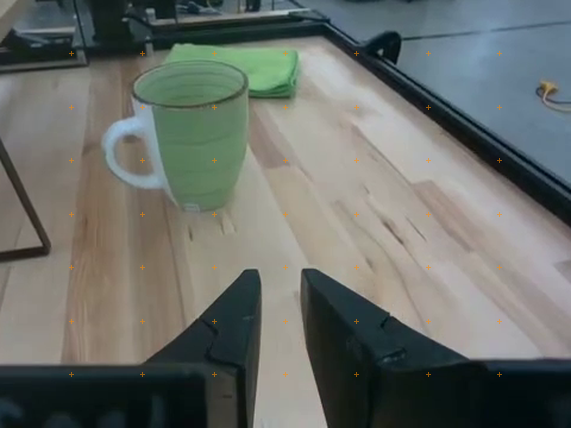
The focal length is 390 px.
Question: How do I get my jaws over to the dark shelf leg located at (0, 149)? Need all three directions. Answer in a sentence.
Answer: The move is 162 millimeters left, 10 millimeters up and 143 millimeters forward.

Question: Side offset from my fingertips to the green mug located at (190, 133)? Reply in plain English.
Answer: 47 millimeters left to line up with the green mug located at (190, 133).

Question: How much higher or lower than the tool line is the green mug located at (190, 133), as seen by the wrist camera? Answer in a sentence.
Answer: I'd say 14 millimeters up.

